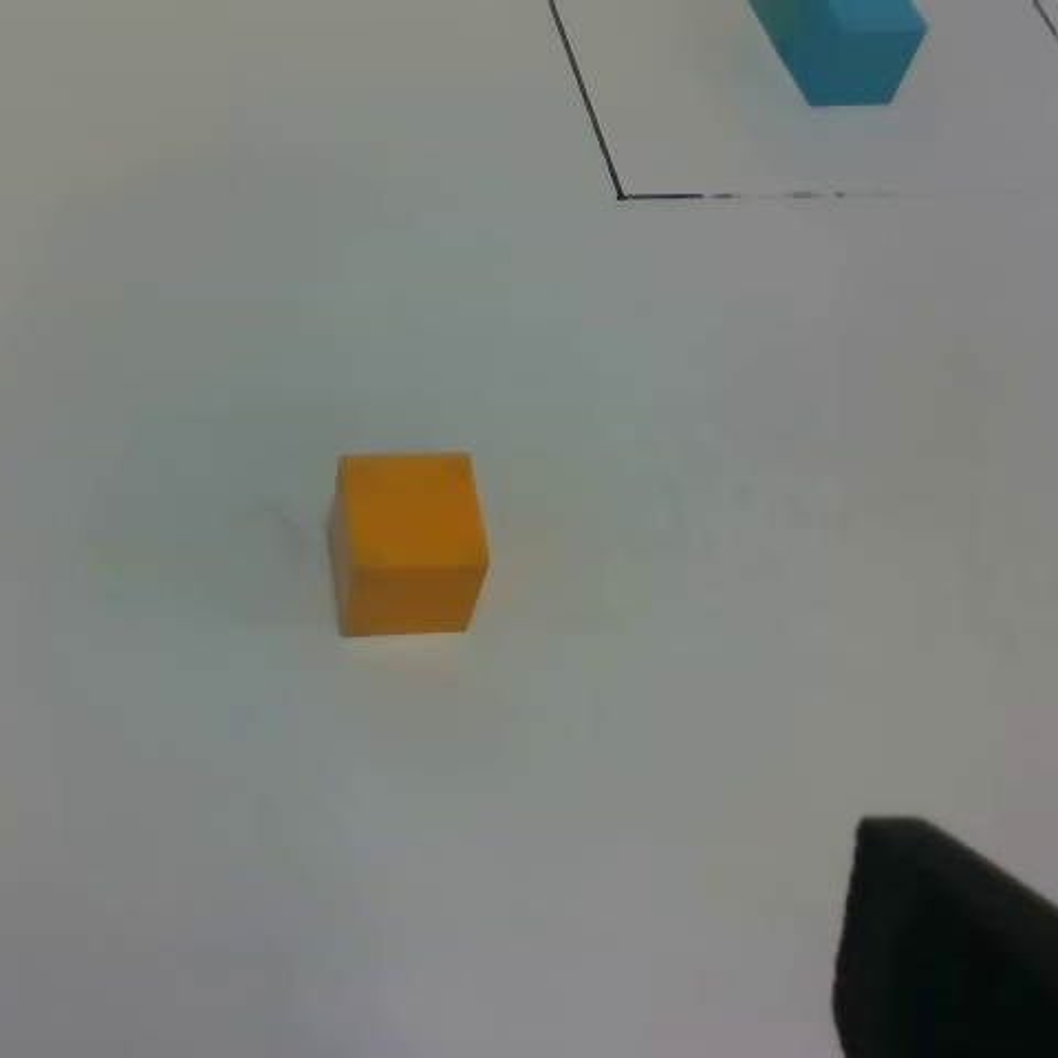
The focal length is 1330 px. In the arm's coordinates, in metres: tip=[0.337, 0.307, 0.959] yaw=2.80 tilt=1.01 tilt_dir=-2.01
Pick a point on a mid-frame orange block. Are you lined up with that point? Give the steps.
Mid-frame orange block: at (411, 541)
Spot straight below the gripper: below the image
Gap right in the image ≈ 0.034 m
Gap up in the image ≈ 0.159 m
Image right, in the arm's axes = (cos(yaw), sin(yaw)) = (cos(2.80), sin(2.80)) = (-0.942, 0.335)
Image up, in the arm's axes = (-sin(yaw), cos(yaw)) = (-0.335, -0.942)
Move = gap right × image right + gap up × image up = 0.034 × (-0.942, 0.335) + 0.159 × (-0.335, -0.942) = (-0.085, -0.138) m
Target = tip + move = (0.337, 0.307) + (-0.085, -0.138) = (0.252, 0.169) m
Distance to move = √((-0.085)² + (-0.138)²) = 0.162 m
Lined up (within 0.02 m)? 0.162 ≥ 0.02, so no
